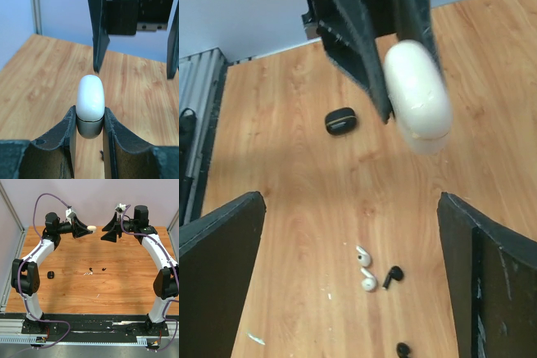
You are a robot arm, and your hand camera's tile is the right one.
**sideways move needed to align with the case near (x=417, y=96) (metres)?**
0.030 m right

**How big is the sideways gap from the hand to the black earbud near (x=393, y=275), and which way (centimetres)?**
4.5 cm right

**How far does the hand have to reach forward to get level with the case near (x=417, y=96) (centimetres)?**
3.7 cm

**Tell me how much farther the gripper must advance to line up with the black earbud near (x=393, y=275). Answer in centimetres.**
8.5 cm

